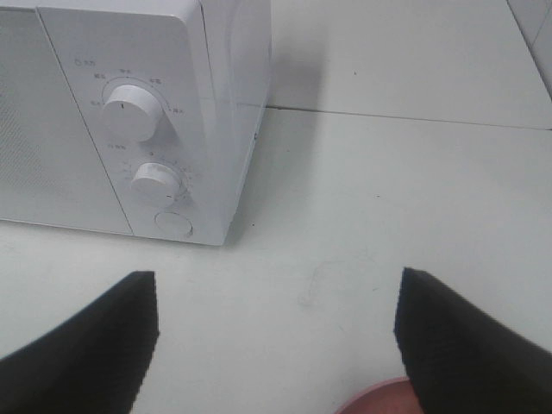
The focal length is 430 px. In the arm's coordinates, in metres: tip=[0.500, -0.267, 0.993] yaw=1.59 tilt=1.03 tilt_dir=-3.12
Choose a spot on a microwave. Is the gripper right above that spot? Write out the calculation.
Microwave: pixel (221, 96)
Where the gripper would land: below the picture
Error right in the picture ≈ -0.040 m
Error up in the picture ≈ 0.223 m
Picture right, in the arm's axes = (cos(yaw), sin(yaw)) = (cos(1.59), sin(1.59)) = (-0.019, 1.000)
Picture up, in the arm's axes = (-sin(yaw), cos(yaw)) = (-1.000, -0.019)
Move = error right · picture right + error up · picture up = -0.040 · (-0.019, 1.000) + 0.223 · (-1.000, -0.019) = (-0.222, -0.044) m
Goal = tip + move = (0.500, -0.267) + (-0.222, -0.044) = (0.278, -0.311) m
Distance to move = √((-0.222)² + (-0.044)²) = 0.226 m
Lined up (within 0.02 m)? 0.226 ≥ 0.02, so no
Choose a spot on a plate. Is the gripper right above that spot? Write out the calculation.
Plate: pixel (380, 400)
Where the gripper would land: below the picture
Error right in the picture ≈ 0.084 m
Error up in the picture ≈ 0.026 m
Picture right, in the arm's axes = (cos(yaw), sin(yaw)) = (cos(1.59), sin(1.59)) = (-0.019, 1.000)
Picture up, in the arm's axes = (-sin(yaw), cos(yaw)) = (-1.000, -0.019)
Move = error right · picture right + error up · picture up = 0.084 · (-0.019, 1.000) + 0.026 · (-1.000, -0.019) = (-0.028, 0.084) m
Goal = tip + move = (0.500, -0.267) + (-0.028, 0.084) = (0.472, -0.183) m
Distance to move = √((-0.028)² + 0.084²) = 0.089 m
Lined up (within 0.02 m)? 0.089 ≥ 0.02, so no
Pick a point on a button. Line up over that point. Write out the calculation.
Button: pixel (172, 224)
Where the gripper would land: below the picture
Error right in the picture ≈ -0.092 m
Error up in the picture ≈ 0.176 m
Picture right, in the arm's axes = (cos(yaw), sin(yaw)) = (cos(1.59), sin(1.59)) = (-0.019, 1.000)
Picture up, in the arm's axes = (-sin(yaw), cos(yaw)) = (-1.000, -0.019)
Move = error right · picture right + error up · picture up = -0.092 · (-0.019, 1.000) + 0.176 · (-1.000, -0.019) = (-0.174, -0.095) m
Goal = tip + move = (0.500, -0.267) + (-0.174, -0.095) = (0.326, -0.362) m
Distance to move = √((-0.174)² + (-0.095)²) = 0.198 m
Lined up before the move (within 0.02 m)? 0.198 ≥ 0.02, so no
